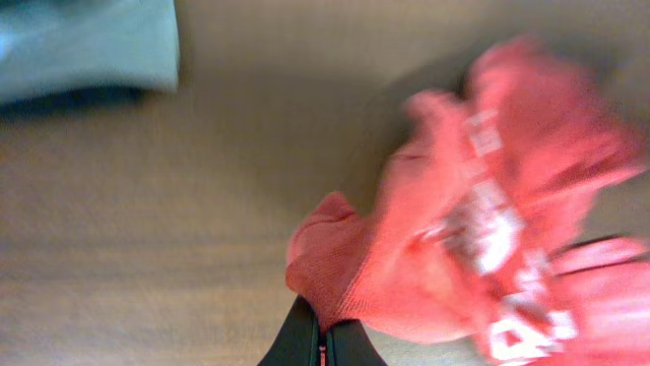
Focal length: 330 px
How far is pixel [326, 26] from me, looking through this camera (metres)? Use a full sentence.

Pixel [326, 26] appears at a camera distance of 0.318 m.

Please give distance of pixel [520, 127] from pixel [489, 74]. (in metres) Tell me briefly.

Straight-line distance, pixel [520, 127] to pixel [489, 74]: 0.057 m.

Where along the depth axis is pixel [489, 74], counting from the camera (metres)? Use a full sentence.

From the viewpoint of this photo, pixel [489, 74] is 0.307 m away.

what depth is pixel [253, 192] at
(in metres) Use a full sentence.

In this image, the depth of pixel [253, 192] is roughly 0.284 m.

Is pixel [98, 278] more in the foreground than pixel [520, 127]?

yes

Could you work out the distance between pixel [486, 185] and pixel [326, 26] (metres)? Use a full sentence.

The straight-line distance between pixel [486, 185] and pixel [326, 26] is 0.210 m.

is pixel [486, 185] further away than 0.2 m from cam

yes

